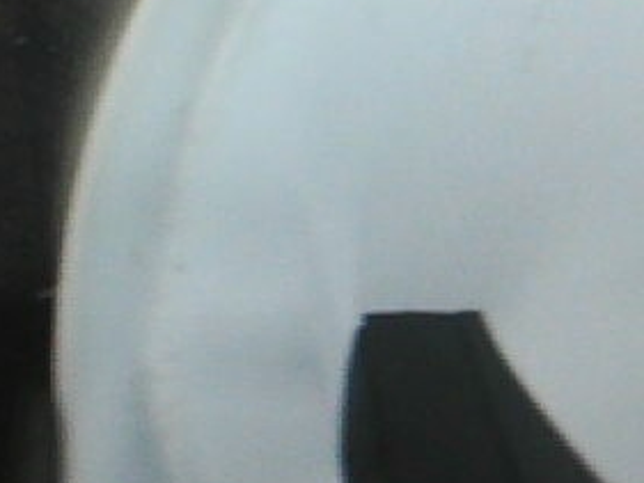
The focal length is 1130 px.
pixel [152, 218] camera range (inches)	4.7
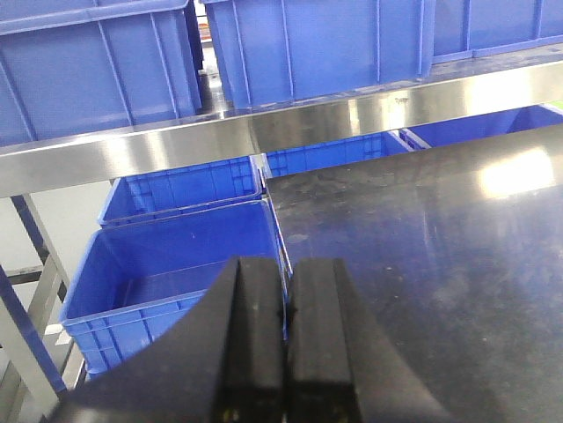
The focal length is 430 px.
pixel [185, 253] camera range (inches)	45.8
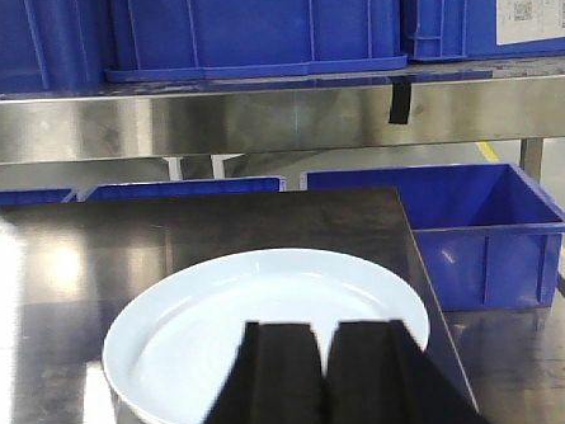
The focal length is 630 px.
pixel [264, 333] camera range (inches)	4.4
